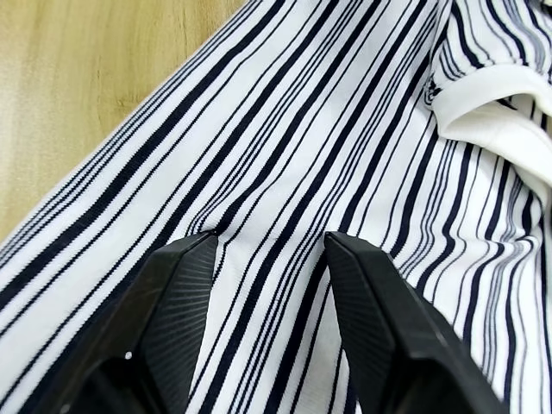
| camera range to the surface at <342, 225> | 111 millimetres |
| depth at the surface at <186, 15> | 119 millimetres |
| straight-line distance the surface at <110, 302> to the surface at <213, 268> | 33 millimetres |
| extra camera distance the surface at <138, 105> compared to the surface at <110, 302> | 21 millimetres |
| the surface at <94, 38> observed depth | 110 millimetres |
